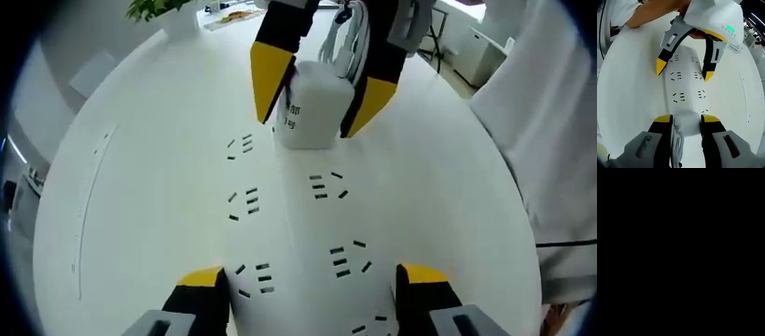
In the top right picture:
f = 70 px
farther from camera: the white charger @ (686, 122) than pixel (666, 71)? True or false?
=> False.
Estimate the distance between the camera and pixel (633, 132). Measure in m. Tell me briefly.
=> Pixel (633, 132) has a depth from the camera of 0.114 m.
Check: pixel (673, 74) nearer than 0.4 m to camera? True or false?
=> True.
Based on this photo, what's the distance between the white charger @ (686, 122) and pixel (633, 132), in m? Use a full sentence.
=> As the crow flies, the white charger @ (686, 122) to pixel (633, 132) is 0.134 m.
I'd like the distance from the camera to pixel (634, 136). Measure in m. Tell me briefly.
=> Measured from the camera, pixel (634, 136) is 0.112 m away.
